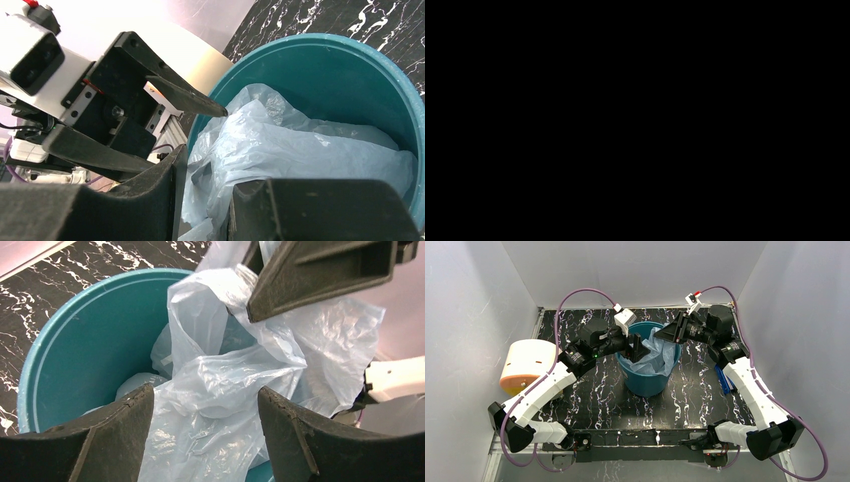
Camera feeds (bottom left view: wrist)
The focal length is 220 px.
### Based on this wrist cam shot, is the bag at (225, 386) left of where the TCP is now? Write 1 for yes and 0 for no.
0

